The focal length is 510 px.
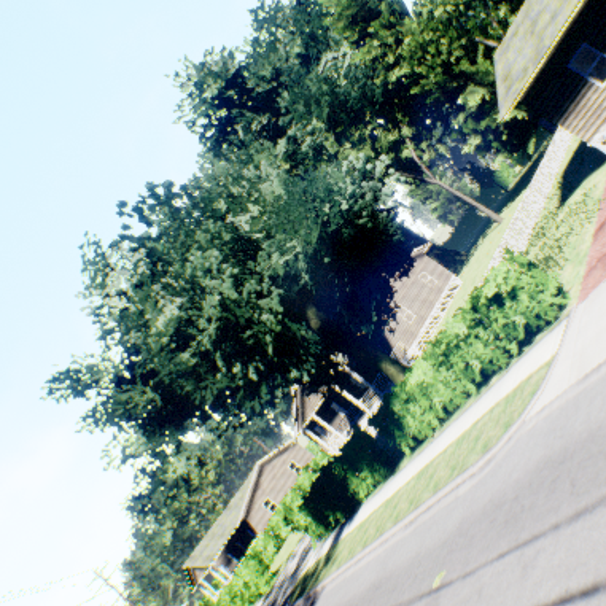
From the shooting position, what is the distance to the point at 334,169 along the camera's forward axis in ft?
56.3

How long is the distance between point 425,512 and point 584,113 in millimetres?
15237

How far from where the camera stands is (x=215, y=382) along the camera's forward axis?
56.7 feet

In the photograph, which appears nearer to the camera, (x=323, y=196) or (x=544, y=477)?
(x=544, y=477)

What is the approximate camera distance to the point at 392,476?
830 inches

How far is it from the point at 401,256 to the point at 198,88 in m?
50.0

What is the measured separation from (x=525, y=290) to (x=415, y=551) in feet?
23.0

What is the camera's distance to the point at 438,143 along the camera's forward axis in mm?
46417

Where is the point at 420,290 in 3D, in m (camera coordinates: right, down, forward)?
(10.12, -1.22, 42.83)

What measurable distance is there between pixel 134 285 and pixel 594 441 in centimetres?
1410

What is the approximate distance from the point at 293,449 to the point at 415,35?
49091mm

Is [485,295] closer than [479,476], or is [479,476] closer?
[479,476]

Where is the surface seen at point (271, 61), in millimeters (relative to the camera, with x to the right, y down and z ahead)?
(-3493, -26344, 52817)

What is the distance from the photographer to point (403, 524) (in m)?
15.6

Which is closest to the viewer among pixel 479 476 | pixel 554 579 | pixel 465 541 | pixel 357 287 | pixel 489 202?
pixel 554 579

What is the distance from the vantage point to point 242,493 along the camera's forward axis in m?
65.3

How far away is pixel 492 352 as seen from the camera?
14.7m

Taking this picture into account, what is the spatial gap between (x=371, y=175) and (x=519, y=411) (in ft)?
133

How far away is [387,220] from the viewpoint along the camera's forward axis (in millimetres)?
15405

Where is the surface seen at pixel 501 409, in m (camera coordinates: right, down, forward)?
(5.04, 2.63, 12.84)

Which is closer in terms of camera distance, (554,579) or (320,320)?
(554,579)

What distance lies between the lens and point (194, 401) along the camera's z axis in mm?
19095

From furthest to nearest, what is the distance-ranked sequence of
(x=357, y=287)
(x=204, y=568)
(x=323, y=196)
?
(x=204, y=568) → (x=357, y=287) → (x=323, y=196)
